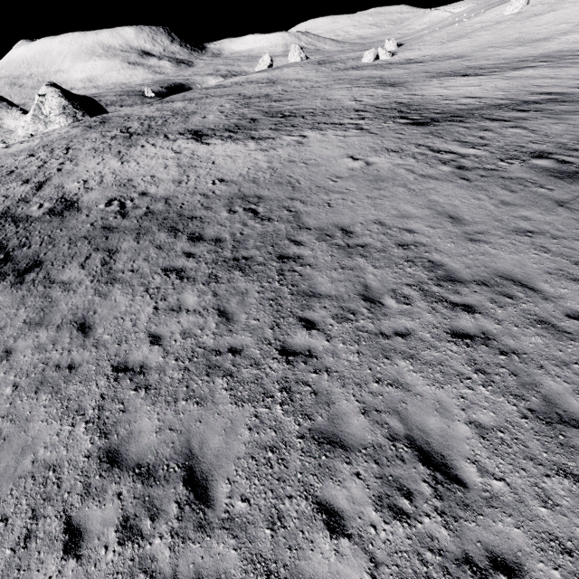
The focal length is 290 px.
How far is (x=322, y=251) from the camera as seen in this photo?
10164mm

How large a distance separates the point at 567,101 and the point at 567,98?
1468 millimetres

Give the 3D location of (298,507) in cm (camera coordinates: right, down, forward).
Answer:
(14, 348, 462)

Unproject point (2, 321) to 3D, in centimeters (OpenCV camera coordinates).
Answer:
(-891, 100, 898)

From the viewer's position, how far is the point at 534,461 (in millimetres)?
4773

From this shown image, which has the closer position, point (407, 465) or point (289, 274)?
point (407, 465)

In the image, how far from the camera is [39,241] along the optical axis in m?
13.1

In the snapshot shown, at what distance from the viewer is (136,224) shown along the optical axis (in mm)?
13469

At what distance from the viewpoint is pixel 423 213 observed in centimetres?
1152

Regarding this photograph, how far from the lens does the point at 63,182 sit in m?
19.9

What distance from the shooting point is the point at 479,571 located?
389cm

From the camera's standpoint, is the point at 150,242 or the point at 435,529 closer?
the point at 435,529

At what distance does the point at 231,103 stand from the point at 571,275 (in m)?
46.3

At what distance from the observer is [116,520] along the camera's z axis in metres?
4.73

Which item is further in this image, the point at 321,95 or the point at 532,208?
the point at 321,95

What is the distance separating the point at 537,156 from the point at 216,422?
19508 mm

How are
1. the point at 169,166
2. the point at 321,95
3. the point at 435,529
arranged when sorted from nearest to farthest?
the point at 435,529 < the point at 169,166 < the point at 321,95

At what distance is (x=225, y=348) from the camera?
23.8 feet

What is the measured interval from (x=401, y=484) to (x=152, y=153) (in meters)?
27.3

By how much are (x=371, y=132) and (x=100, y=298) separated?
21.4m

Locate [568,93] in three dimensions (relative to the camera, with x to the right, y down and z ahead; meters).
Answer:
(24.12, -16.92, 25.02)

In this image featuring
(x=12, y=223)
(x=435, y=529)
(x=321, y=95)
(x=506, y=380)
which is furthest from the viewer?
(x=321, y=95)

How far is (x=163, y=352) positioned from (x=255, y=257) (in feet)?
14.8
